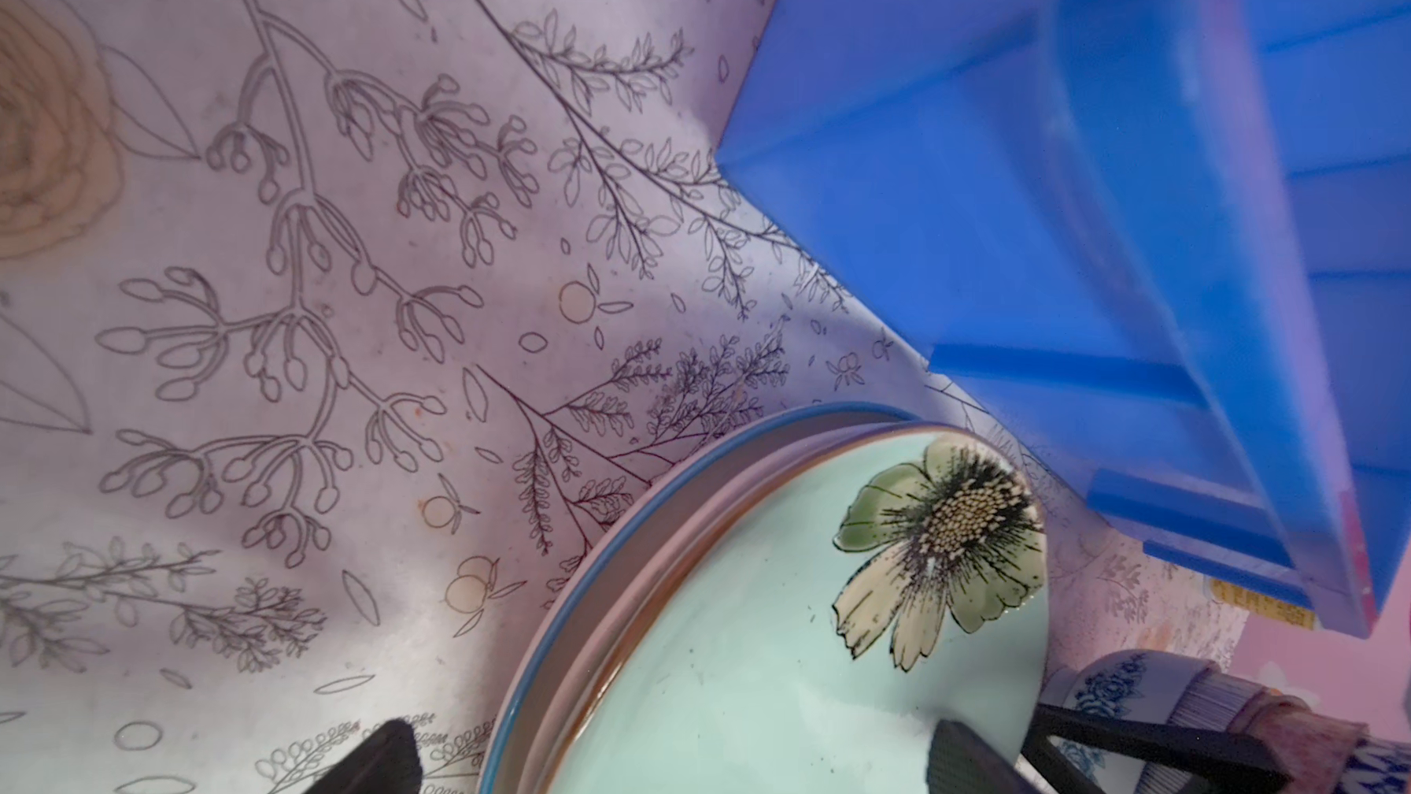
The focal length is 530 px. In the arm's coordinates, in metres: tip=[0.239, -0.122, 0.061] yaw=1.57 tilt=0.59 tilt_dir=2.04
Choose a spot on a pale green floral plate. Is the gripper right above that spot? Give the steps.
Pale green floral plate: at (736, 777)
Going straight down, the gripper lands at: (623, 691)
Error right in the picture ≈ 0.038 m
Error up in the picture ≈ -0.044 m
Picture right, in the arm's axes = (cos(yaw), sin(yaw)) = (cos(1.57), sin(1.57)) = (0.001, 1.000)
Picture up, in the arm's axes = (-sin(yaw), cos(yaw)) = (-1.000, 0.001)
Move = error right × picture right + error up × picture up = 0.038 × (0.001, 1.000) + (-0.044) × (-1.000, 0.001) = (0.044, 0.038) m
Goal = tip + move = (0.239, -0.122) + (0.044, 0.038) = (0.283, -0.084) m
Distance to move = √(0.044² + 0.038²) = 0.058 m
Lined up (within 0.02 m)? 0.058 ≥ 0.02, so no
